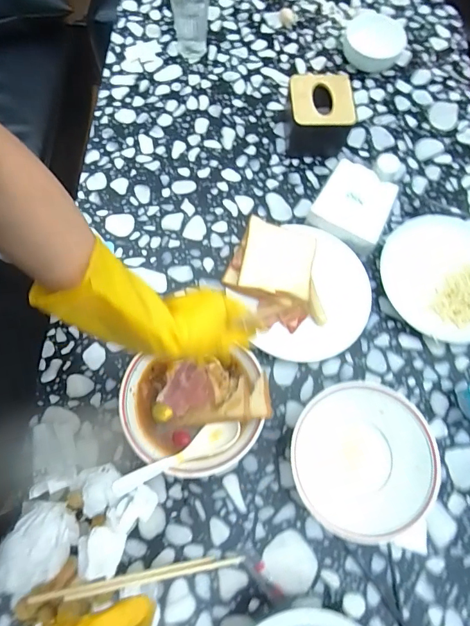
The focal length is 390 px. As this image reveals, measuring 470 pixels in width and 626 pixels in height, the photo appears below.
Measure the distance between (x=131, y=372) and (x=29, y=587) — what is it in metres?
0.28

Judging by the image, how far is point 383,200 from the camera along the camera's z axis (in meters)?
0.64

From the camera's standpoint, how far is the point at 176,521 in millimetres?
534

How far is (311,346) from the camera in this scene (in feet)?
1.99

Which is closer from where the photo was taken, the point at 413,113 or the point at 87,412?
the point at 87,412

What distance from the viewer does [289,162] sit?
2.393 feet

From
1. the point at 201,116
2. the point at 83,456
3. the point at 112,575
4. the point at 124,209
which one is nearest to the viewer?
the point at 112,575

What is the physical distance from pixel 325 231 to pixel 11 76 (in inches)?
40.01

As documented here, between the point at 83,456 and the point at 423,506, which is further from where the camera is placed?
the point at 83,456

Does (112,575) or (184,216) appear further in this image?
(184,216)

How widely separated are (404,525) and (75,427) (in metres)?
0.46

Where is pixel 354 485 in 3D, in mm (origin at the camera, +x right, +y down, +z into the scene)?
(158, 229, 518)

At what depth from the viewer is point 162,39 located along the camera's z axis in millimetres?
812

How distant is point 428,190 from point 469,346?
0.29 metres

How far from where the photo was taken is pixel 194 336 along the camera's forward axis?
0.38m

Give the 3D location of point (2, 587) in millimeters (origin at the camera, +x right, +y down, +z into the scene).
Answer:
(-276, 326, 464)

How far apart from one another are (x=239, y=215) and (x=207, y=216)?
0.181ft

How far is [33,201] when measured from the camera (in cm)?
26.9

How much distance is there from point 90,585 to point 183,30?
97.5cm

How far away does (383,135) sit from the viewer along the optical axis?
76.5cm

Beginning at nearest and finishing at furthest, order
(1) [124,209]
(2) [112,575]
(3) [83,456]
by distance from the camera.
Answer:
(2) [112,575], (3) [83,456], (1) [124,209]

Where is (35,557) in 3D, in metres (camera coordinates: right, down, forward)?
(-0.245, 0.301, 0.481)

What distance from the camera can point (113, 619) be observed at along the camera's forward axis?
1.125 feet
